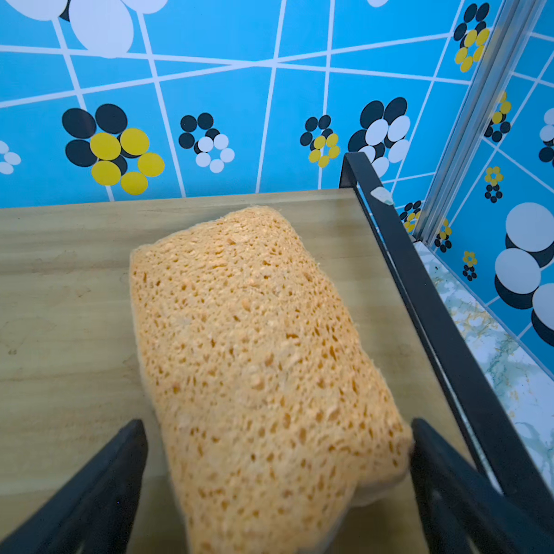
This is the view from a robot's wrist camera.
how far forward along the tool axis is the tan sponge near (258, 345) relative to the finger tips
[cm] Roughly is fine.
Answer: about 2 cm
